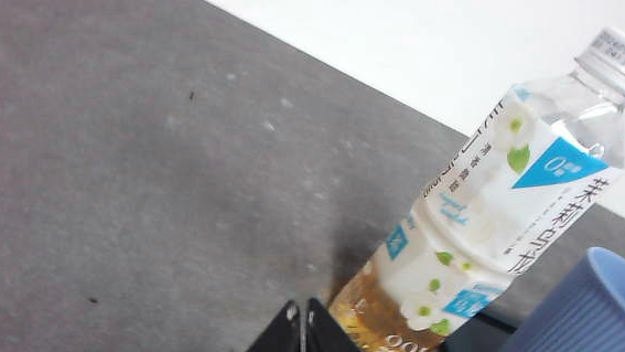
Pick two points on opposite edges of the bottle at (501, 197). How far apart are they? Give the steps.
Actual size ~ 6.0 cm
Edge pixels: (457, 153), (549, 245)
Apparent size = sqrt((549 - 457)**2 + (245 - 153)**2) = 130 px
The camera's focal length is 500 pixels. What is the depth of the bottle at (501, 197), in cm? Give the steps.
Depth = focal length * actual size / apparent size = 500 * 6.0 / 130 = 23.1 cm
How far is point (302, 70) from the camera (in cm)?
63.8
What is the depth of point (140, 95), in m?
0.400
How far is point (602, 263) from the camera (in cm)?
31.5
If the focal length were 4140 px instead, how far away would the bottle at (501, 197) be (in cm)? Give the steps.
Depth = focal length * actual size / apparent size = 4140 * 6.0 / 130 = 191.1 cm
